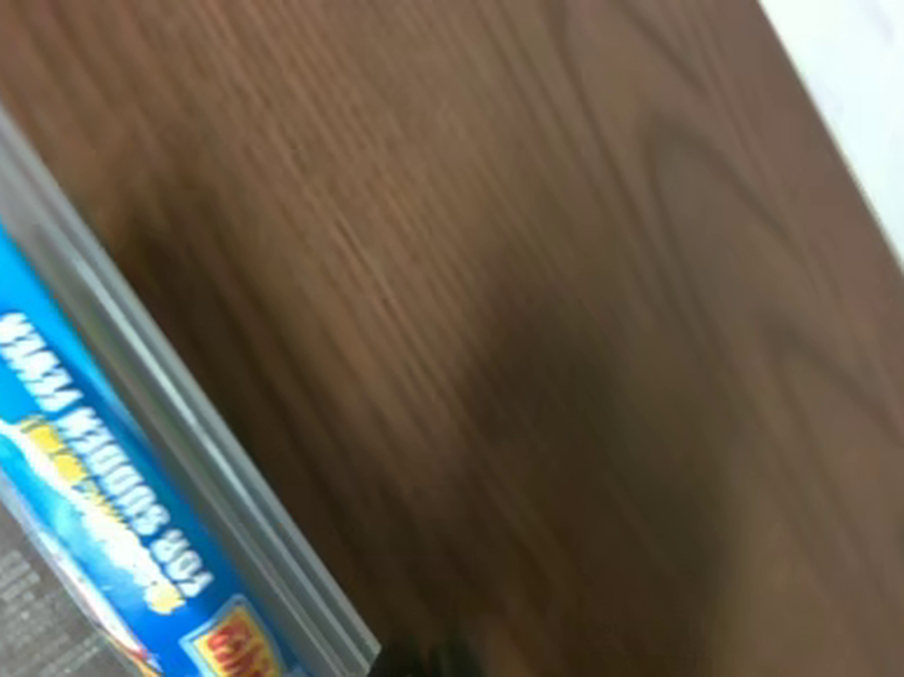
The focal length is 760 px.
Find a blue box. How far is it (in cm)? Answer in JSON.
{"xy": [68, 505], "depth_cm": 13.1}
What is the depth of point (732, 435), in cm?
33.5
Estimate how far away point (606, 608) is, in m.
0.300
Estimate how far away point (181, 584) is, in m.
0.135
